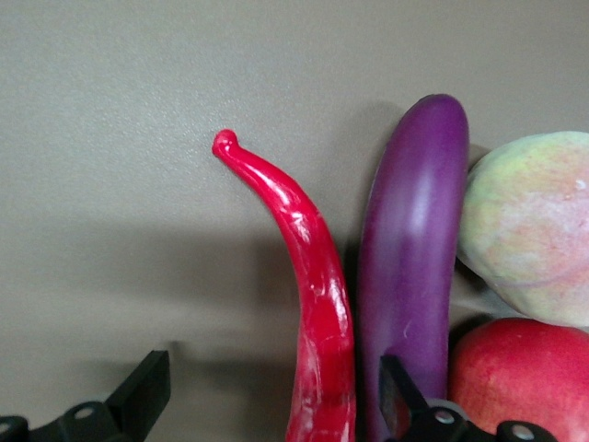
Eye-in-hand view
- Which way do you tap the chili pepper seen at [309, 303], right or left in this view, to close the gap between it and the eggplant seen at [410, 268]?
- right
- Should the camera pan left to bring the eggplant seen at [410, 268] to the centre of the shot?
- no
